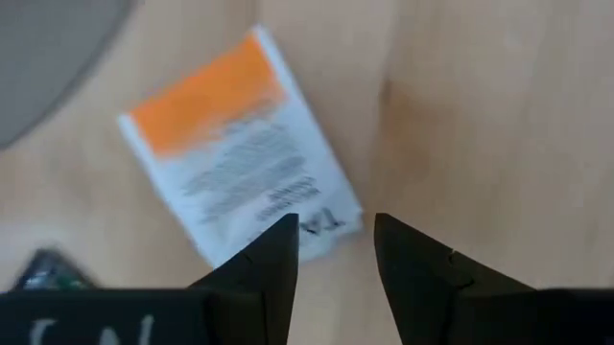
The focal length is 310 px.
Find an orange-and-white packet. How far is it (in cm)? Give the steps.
Pixel: (224, 137)
Edge pixels: (171, 210), (316, 124)
Span in pixels = sqrt((316 - 171)^2 + (210 - 124)^2) = 169 px
Physical span: about 6.5 cm
Distance = focal length * physical span / span in pixels = 310 * 6.5 / 169 = 11.9 cm
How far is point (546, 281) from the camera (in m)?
0.12
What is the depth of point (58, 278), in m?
0.14
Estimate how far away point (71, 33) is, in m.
0.11
